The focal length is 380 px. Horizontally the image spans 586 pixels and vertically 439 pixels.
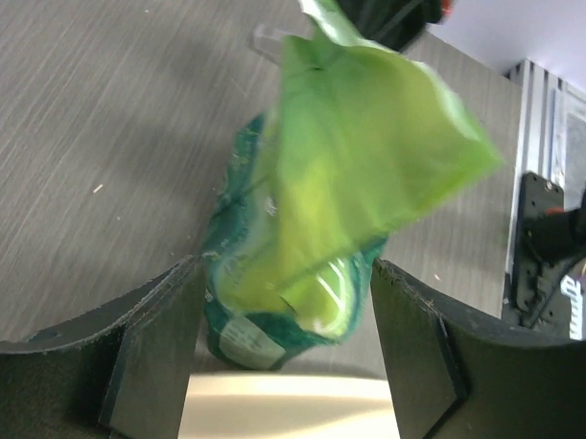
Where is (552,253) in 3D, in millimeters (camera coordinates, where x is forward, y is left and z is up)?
(454, -319, -42)

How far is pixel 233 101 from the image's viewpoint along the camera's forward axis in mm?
412

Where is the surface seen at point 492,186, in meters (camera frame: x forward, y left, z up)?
(0.503, -0.269, 0.045)

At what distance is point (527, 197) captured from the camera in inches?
19.90

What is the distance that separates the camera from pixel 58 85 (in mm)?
357

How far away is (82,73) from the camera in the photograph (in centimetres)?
36.7

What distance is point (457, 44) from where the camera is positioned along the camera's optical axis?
614mm

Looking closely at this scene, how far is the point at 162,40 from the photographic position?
0.41 meters

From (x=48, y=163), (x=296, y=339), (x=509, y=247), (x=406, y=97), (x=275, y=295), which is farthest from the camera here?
(x=509, y=247)

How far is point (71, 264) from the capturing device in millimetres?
319

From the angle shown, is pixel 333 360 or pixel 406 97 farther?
pixel 333 360

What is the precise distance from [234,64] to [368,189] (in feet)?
1.13

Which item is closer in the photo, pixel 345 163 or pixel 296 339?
pixel 345 163

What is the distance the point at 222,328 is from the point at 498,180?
43.1cm

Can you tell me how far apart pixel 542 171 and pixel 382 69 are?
1.718 feet

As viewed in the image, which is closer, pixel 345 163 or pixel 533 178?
pixel 345 163

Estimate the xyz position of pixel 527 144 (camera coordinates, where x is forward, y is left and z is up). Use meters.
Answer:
(0.550, -0.348, 0.111)

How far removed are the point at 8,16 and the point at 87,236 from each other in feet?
0.76

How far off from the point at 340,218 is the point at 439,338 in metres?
0.07

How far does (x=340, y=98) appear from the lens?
149 millimetres

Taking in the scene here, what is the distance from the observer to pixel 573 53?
1.902 feet

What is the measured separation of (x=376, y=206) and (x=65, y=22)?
1.322 ft

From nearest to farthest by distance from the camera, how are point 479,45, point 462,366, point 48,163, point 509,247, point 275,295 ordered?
1. point 462,366
2. point 275,295
3. point 48,163
4. point 509,247
5. point 479,45
